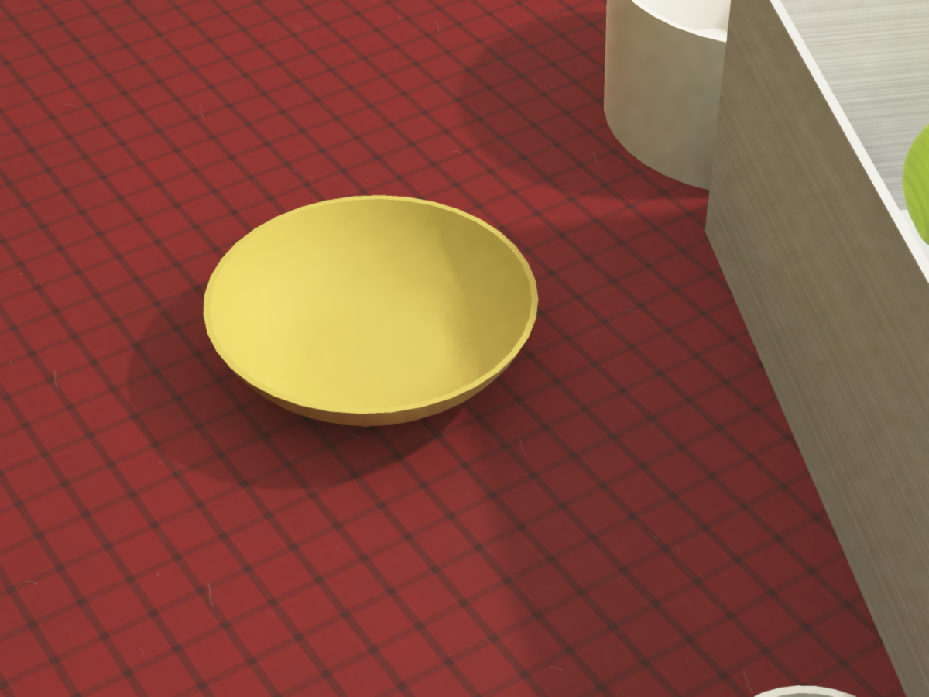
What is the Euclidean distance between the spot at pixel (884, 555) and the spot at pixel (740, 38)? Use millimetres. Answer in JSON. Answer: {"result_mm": 259}
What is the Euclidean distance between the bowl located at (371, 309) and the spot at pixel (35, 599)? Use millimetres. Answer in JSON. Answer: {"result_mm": 226}
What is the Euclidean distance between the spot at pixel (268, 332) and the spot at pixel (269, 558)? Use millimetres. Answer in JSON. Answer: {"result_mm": 137}
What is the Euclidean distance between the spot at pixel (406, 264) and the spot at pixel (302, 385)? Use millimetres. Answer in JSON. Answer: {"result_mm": 92}
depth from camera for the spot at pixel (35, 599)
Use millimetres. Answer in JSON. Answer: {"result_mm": 763}
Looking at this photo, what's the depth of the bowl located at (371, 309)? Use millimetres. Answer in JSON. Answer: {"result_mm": 895}
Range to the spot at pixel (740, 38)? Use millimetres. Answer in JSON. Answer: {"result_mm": 846}
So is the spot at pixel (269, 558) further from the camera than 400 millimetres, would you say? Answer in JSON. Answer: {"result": true}
